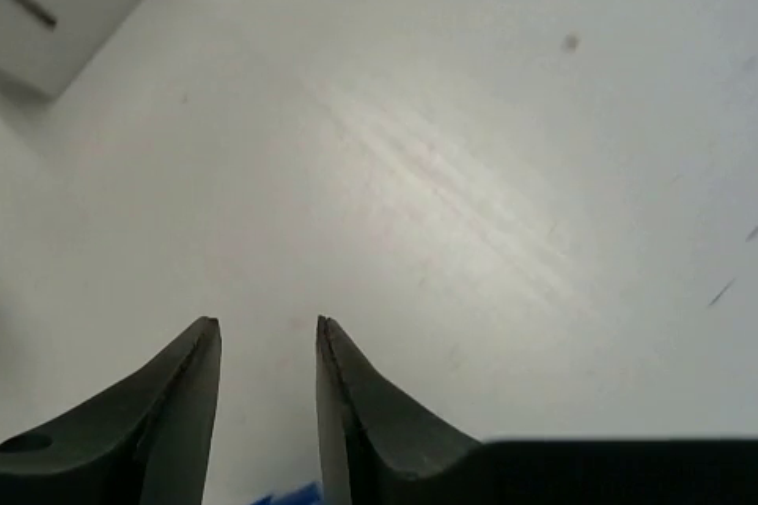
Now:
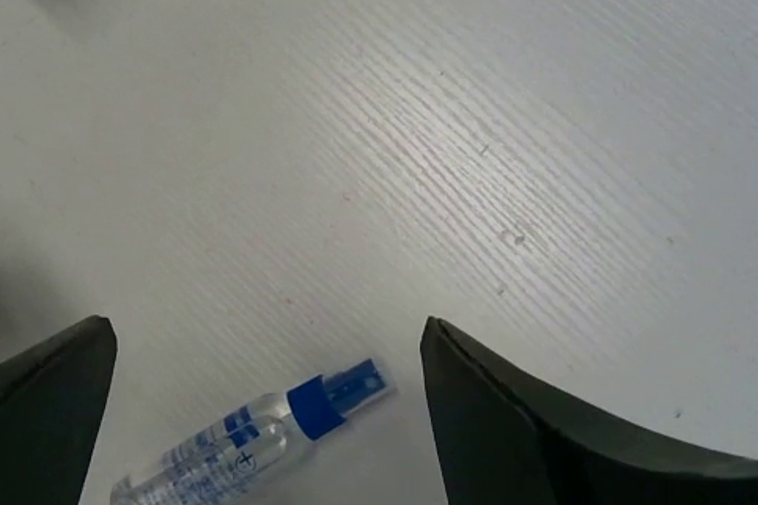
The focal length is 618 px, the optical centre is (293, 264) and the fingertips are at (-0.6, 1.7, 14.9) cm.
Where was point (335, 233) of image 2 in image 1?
[287, 356]
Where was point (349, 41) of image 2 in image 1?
[299, 178]
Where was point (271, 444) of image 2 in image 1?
out of view
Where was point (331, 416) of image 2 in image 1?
out of view
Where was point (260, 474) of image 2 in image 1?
out of view
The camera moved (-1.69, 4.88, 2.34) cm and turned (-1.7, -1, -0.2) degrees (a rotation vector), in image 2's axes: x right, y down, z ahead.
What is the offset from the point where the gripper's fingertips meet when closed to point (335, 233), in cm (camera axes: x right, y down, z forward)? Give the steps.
In image 1: (287, 356)
Lens distortion: small
With the camera's turn undone = (287, 356) rotated by (1.7, 1, 0.2) degrees = (298, 337)
Shift in y = 337 − 233 = 104 px
Pixels from centre = 337 − 264 = 73 px
Depth = (focal length × move down − pixels from centre × move ahead) / shift = (618 × 4.88 − 73 × 2.34) / 104 = (3015.84 − 170.82) / 104 = 2845.02 / 104 = 27.4 cm
Right of the camera = (x − centre x) × depth / focal length = (335 − 293) × 27.4 / 618 = 1.9 cm
Down from the camera = (y − centre y) × depth / focal length = (233 − 264) × 27.4 / 618 = -1.4 cm
From the fingertips = (right, down, depth) − fingertips = (1.9, -1.4, 27.4) − (-0.6, 1.7, 14.9) = (2.5, -3.1, 12.5) cm
Between the fingers? no
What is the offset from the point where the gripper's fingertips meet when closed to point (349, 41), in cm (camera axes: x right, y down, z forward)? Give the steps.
In image 1: (299, 178)
Lens distortion: small
With the camera's turn undone = (299, 178) rotated by (1.7, 1, 0.2) degrees = (310, 159)
Shift in y = 159 − 41 = 118 px
Pixels from centre = 159 − 264 = -105 px
Depth = (focal length × move down − pixels from centre × move ahead) / shift = (618 × 4.88 − (-105) × 2.34) / 118 = (3015.84 − (-245.7)) / 118 = 3261.54 / 118 = 27.6 cm
Right of the camera = (x − centre x) × depth / focal length = (349 − 293) × 27.6 / 618 = 2.5 cm
Down from the camera = (y − centre y) × depth / focal length = (41 − 264) × 27.6 / 618 = -10.0 cm
From the fingertips = (right, down, depth) − fingertips = (2.5, -10.0, 27.6) − (-0.6, 1.7, 14.9) = (3.1, -11.7, 12.7) cm
Between the fingers? no
